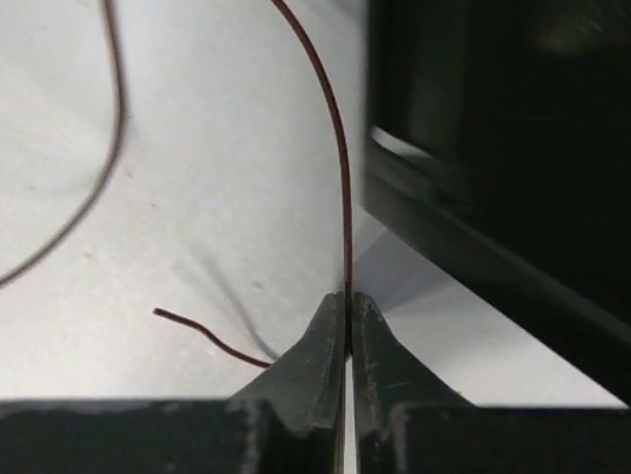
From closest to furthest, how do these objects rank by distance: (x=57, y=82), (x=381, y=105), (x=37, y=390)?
(x=381, y=105) < (x=57, y=82) < (x=37, y=390)

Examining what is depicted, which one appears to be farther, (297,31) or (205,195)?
(205,195)

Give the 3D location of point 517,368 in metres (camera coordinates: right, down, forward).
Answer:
(0.058, 0.038, 0.151)

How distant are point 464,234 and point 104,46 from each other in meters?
0.10

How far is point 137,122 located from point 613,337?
0.393 ft

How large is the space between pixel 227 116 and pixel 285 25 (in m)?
0.03

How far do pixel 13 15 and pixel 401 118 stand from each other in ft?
0.34

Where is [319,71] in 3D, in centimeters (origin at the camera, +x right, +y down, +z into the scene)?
(0.1, -3.7, 12.3)

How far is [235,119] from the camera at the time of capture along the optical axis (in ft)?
0.44

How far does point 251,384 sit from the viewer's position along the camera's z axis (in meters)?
0.09

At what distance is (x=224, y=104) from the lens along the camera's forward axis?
0.13 m

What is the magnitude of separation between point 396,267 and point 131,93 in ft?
0.26

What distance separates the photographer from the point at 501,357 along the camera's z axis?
15.0 centimetres

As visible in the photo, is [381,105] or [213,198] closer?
[381,105]

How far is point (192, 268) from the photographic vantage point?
0.521 ft

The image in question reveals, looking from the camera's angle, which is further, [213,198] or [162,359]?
[162,359]

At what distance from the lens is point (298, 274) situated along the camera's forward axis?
152 mm

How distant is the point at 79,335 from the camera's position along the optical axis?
18.3cm

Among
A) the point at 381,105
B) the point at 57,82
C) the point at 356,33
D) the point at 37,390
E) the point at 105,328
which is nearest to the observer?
the point at 381,105

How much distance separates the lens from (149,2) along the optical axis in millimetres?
124

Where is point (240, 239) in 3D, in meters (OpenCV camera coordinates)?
(-0.020, 0.001, 0.150)

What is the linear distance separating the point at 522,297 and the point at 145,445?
0.05 m

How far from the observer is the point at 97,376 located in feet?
0.63
